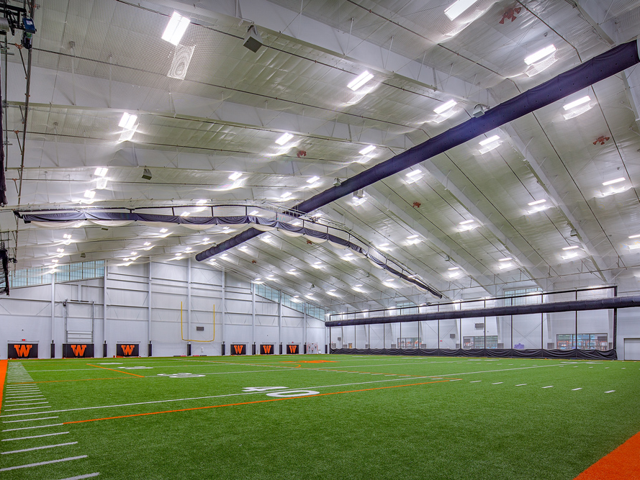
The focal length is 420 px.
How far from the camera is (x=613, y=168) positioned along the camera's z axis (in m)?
20.3

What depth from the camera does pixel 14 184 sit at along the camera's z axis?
16.3m

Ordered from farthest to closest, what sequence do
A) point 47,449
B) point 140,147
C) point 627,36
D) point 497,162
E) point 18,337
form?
point 18,337, point 497,162, point 140,147, point 627,36, point 47,449

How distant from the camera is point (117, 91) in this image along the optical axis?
11810 mm

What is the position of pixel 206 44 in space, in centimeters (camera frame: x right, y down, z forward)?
(-293, -508, 1085)

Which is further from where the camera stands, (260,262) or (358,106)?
(260,262)

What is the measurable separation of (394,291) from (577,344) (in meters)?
17.3

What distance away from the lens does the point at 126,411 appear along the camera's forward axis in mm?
7025

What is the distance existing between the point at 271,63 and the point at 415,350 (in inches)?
1526

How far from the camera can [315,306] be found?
56.3m

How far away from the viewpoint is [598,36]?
13.3m

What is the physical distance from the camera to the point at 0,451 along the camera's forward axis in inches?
179

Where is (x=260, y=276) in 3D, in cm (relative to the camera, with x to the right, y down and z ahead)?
(-706, 433, 4944)

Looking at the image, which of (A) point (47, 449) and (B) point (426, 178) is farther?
(B) point (426, 178)

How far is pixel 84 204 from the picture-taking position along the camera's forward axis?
20.0m

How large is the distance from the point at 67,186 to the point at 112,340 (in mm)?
26299

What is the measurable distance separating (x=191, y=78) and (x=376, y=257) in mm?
24864

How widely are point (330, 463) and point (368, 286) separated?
41.7 metres

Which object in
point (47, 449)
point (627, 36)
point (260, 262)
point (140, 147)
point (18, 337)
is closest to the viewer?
point (47, 449)

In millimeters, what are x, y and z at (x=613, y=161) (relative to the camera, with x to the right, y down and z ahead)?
(13898, -3726, 19920)

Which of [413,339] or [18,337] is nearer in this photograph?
[18,337]

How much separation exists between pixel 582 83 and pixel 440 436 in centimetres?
1252

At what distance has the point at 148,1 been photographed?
29.3 ft
